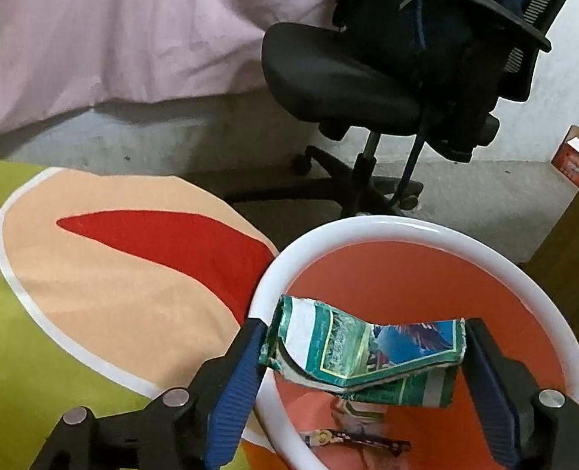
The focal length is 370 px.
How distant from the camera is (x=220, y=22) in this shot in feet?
2.635

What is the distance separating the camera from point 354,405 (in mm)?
464

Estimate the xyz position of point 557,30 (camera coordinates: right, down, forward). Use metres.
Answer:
(1.144, -0.936, 1.114)

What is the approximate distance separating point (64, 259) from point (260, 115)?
37.47 inches

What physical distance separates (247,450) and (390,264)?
23.2 cm

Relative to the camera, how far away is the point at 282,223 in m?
1.011

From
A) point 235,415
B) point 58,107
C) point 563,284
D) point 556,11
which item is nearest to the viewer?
point 235,415

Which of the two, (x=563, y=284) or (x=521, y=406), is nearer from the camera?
(x=521, y=406)

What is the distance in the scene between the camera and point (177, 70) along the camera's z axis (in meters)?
0.850

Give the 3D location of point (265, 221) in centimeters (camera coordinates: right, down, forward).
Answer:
(-6.6, -3.6, 100.7)

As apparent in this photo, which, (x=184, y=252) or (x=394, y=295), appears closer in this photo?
(x=184, y=252)

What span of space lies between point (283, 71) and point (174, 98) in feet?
1.533

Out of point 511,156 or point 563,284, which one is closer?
point 563,284

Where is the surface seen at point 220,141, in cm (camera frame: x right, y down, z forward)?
(-21.6, -28.0, 108.5)

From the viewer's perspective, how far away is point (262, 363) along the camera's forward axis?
0.108 metres

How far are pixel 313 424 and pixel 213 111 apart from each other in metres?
0.860

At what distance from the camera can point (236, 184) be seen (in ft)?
3.680

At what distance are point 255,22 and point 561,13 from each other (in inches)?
52.94

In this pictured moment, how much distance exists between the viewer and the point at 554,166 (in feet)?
5.880

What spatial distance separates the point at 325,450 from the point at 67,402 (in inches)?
14.58

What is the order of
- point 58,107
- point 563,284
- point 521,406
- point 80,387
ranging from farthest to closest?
point 58,107, point 563,284, point 80,387, point 521,406

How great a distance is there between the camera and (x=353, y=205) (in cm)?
88.2

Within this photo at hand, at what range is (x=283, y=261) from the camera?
26.6cm
